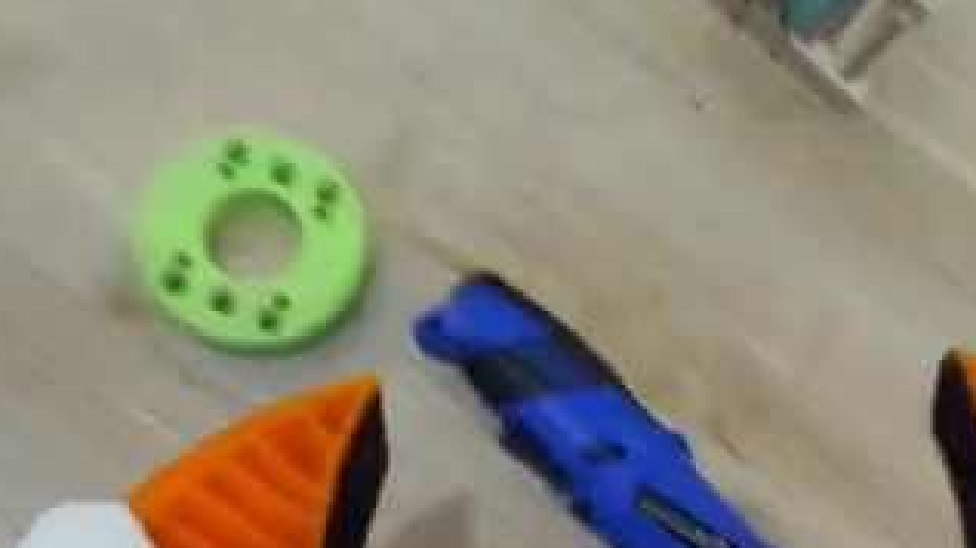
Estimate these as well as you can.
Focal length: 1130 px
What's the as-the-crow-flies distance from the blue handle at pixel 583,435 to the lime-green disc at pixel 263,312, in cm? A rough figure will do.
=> 14
